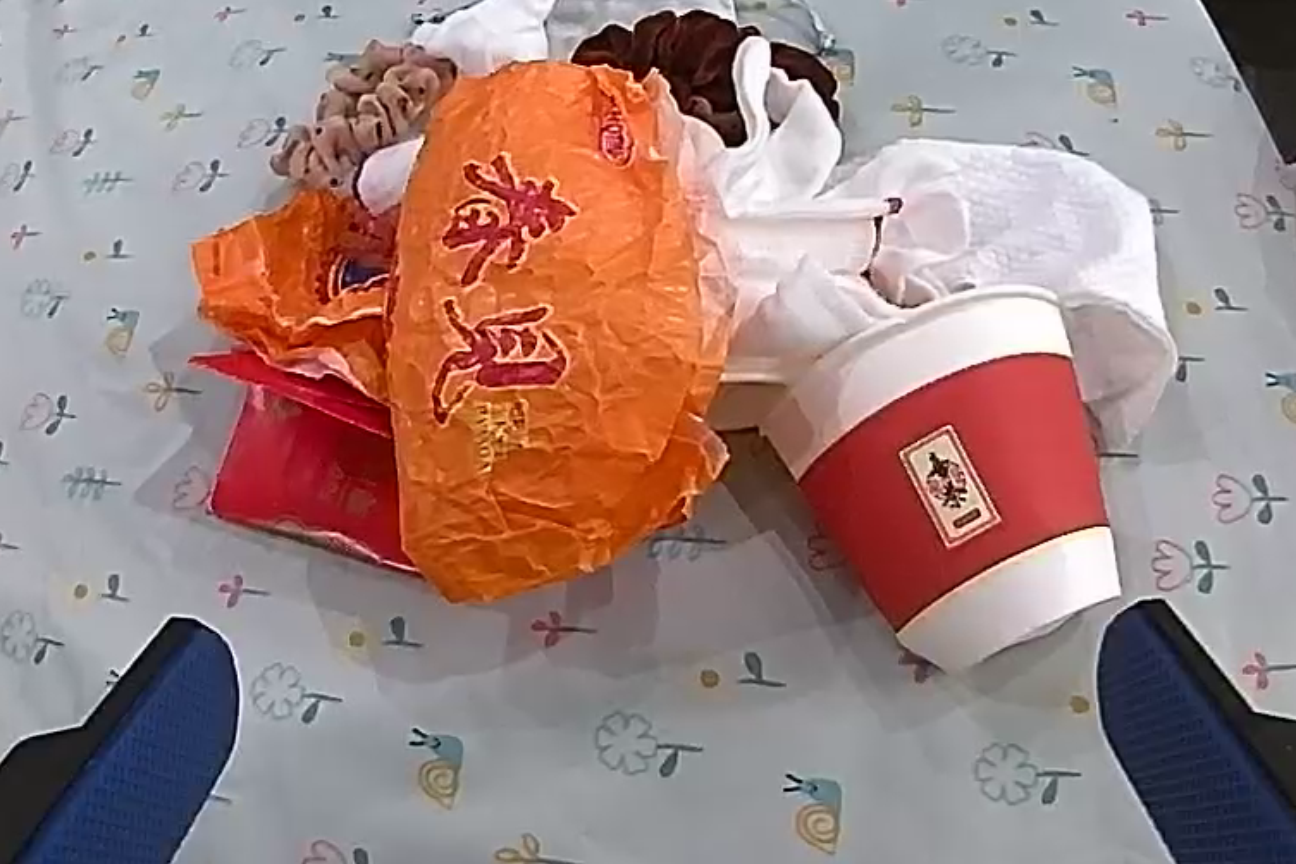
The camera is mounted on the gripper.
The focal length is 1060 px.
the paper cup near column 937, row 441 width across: 2.9 inches.
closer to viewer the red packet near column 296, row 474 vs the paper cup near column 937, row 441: The paper cup.
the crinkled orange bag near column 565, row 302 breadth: 3.3 inches.
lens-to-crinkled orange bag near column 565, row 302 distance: 9.6 inches.
